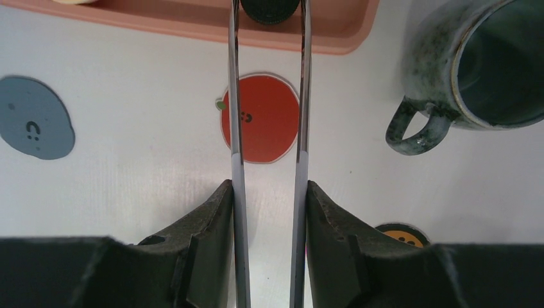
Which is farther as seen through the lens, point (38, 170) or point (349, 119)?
point (38, 170)

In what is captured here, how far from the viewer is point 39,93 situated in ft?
0.894

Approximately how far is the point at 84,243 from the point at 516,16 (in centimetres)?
27.9

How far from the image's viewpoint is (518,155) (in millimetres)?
270

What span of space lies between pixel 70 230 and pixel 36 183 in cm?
6.7

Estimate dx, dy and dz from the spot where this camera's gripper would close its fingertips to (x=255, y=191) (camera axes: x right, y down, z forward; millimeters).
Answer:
(-19, 23, 148)

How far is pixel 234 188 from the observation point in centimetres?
12.8

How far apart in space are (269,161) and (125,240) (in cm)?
20.5

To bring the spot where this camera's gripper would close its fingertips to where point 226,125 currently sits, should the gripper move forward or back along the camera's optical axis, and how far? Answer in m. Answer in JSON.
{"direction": "forward", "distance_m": 0.124}

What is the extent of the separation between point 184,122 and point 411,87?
0.677 ft

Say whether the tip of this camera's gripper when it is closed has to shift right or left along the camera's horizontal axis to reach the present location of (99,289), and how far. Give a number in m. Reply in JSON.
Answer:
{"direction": "left", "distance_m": 0.020}

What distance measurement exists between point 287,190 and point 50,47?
26.7 centimetres

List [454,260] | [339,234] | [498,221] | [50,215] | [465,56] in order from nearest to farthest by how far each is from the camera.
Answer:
[454,260]
[339,234]
[465,56]
[498,221]
[50,215]

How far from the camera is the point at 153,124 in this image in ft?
0.914

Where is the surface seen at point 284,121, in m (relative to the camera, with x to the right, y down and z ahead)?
(0.010, -0.031, 0.268)

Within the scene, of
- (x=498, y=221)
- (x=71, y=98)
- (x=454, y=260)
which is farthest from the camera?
(x=498, y=221)

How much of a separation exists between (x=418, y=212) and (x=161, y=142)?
282mm

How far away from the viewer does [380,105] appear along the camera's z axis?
260 mm

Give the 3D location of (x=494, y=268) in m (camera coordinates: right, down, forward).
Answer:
(0.026, 0.013, 0.032)

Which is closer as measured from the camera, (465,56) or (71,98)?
(465,56)

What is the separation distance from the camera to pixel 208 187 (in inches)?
11.80

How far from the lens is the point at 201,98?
267 millimetres

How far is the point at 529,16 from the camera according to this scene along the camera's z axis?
18.8 cm

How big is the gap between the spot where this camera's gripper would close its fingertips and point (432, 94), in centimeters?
12.9

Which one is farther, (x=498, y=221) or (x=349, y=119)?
(x=498, y=221)

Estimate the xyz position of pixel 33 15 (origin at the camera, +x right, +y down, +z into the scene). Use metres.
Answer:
(-0.219, -0.126, 0.249)

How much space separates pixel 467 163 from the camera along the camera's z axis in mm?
275
